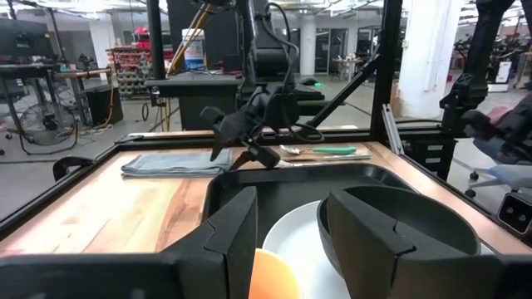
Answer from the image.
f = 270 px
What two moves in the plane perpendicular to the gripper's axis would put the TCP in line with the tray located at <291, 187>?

It's 3.4 centimeters right and 19.3 centimeters down in the gripper's frame.

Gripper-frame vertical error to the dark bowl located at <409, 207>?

Go 12.3 centimeters down.

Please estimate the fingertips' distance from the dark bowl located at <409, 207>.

I'd put it at 28.4 centimeters.

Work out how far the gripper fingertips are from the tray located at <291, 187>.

43.0 centimeters away.

